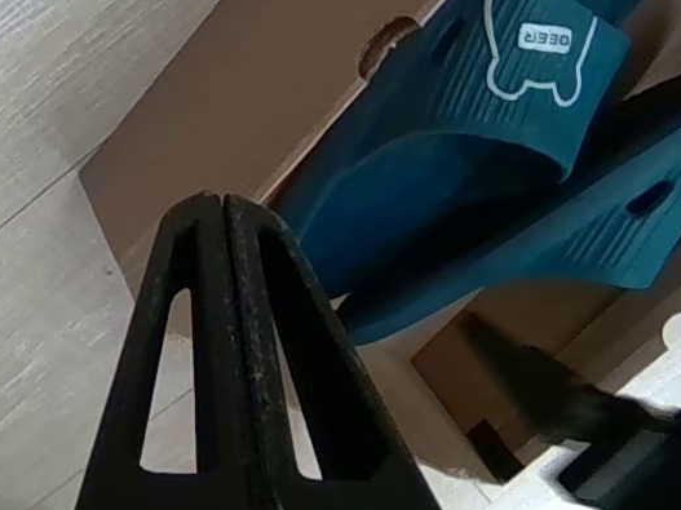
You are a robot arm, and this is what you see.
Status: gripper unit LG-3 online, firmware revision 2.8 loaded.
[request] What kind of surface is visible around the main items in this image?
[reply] The visible surface is pale and has a wood-grain appearance with seams between planks.
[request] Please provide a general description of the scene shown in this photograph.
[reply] A black gripper with openings in its fingers extends into the view from the bottom edge. Beyond it, a pair of teal slide sandals rests in an open brown box, and one of them bears a white outline design with a small label. A blurred dark object is also visible at the lower right.
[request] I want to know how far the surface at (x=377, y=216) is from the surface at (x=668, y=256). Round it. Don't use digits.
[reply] eighteen centimetres
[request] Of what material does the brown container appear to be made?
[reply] It appears to be made of cardboard.
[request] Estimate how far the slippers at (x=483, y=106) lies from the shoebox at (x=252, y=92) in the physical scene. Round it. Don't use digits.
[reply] twelve centimetres
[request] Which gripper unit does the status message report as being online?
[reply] The status message reports that gripper unit LG-3 is online.
